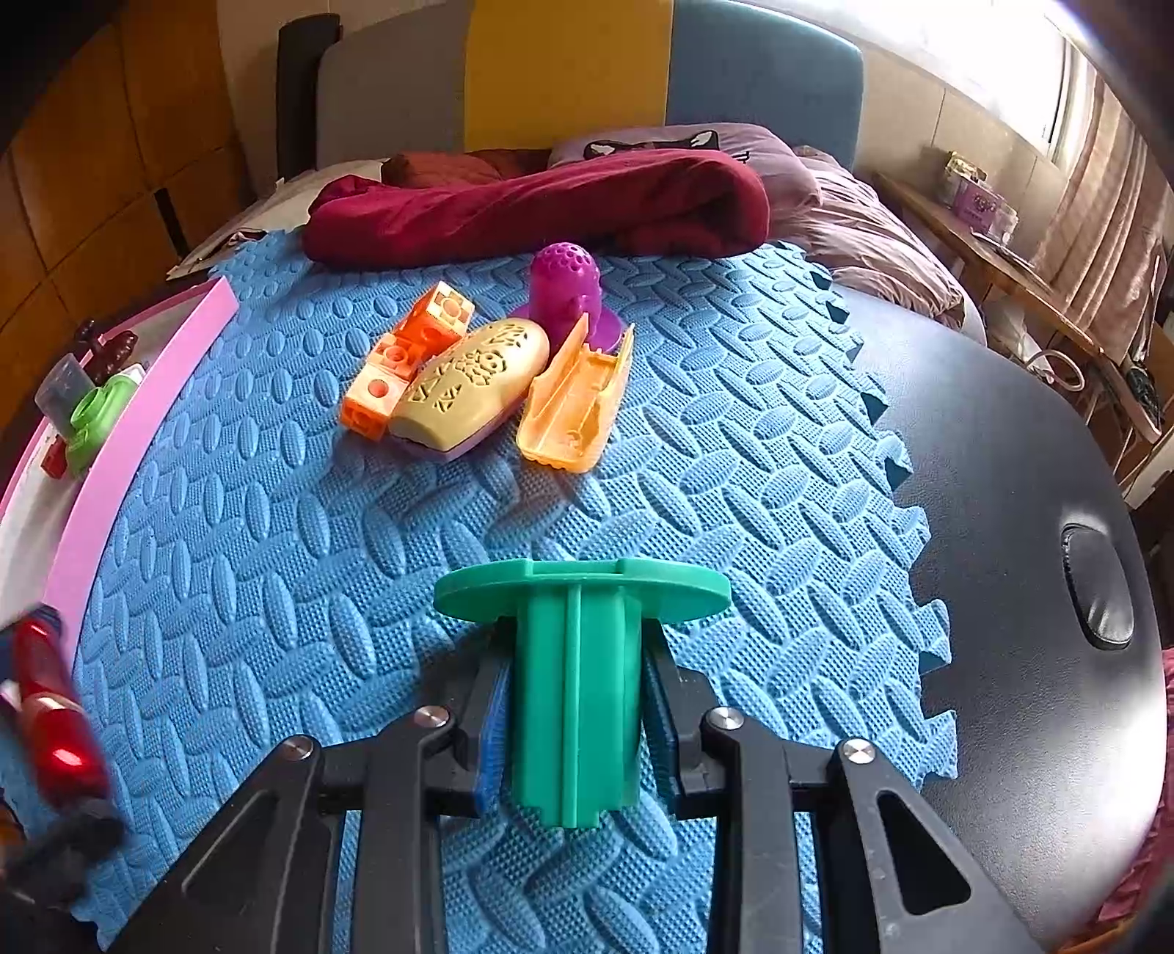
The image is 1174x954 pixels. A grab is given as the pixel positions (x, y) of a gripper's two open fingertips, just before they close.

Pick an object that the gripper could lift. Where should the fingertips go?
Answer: [[542, 499], [616, 350]]

